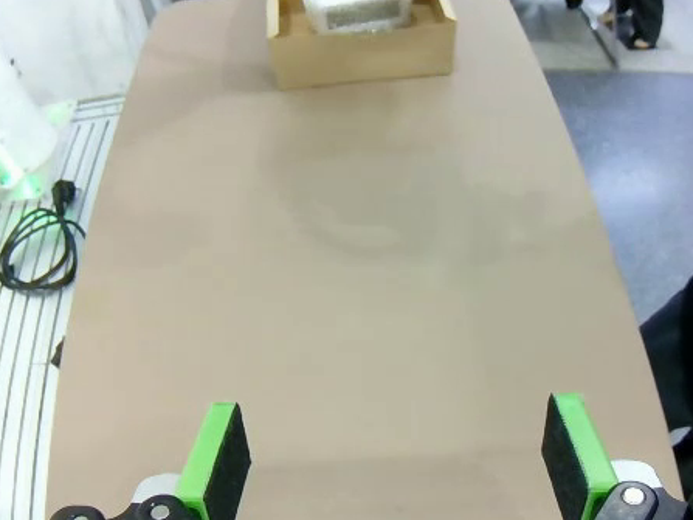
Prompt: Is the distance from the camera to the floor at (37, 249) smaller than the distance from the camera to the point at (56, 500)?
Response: no

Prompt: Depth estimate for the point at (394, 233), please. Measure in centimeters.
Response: 60.2 cm

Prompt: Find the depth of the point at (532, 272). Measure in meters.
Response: 0.564 m

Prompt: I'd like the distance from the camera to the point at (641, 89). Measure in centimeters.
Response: 203.4 cm

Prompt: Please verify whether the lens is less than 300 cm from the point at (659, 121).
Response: yes

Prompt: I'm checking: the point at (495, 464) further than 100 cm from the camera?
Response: no

